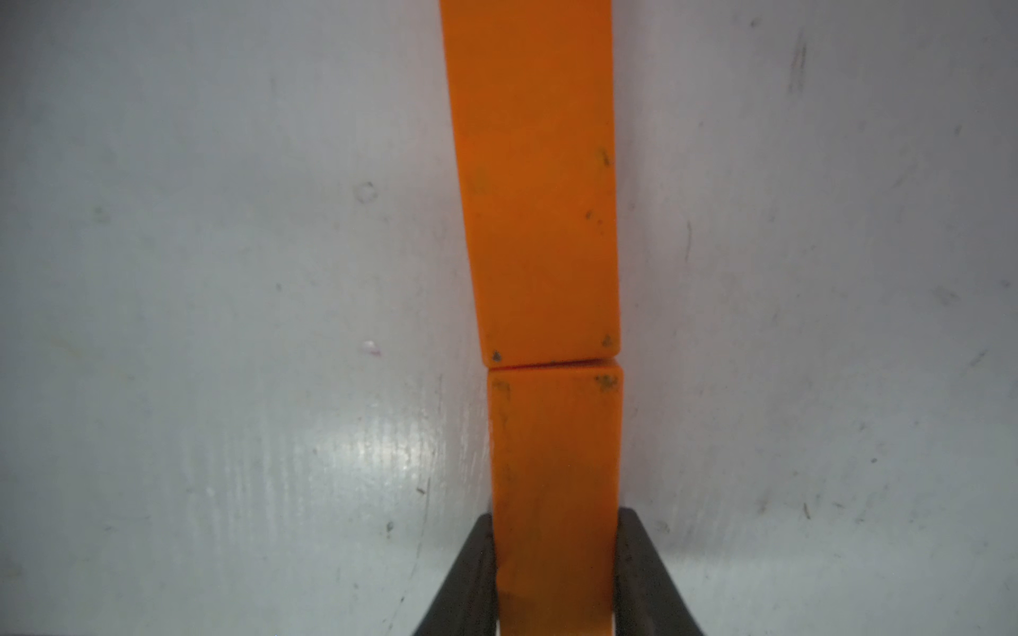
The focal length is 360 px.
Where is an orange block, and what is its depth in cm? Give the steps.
Position in the image: (528, 51)
Edge pixels: (460, 183), (614, 179)
Span in the image = √((614 - 460)² + (183 - 179)²) = 154 px
Actual span ≈ 2.9 cm
Depth = focal length × actual span / span in the image = 360 × 2.9 / 154 = 6.8 cm
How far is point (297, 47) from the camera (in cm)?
6.9
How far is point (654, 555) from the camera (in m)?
0.08
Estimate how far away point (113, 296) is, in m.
0.07
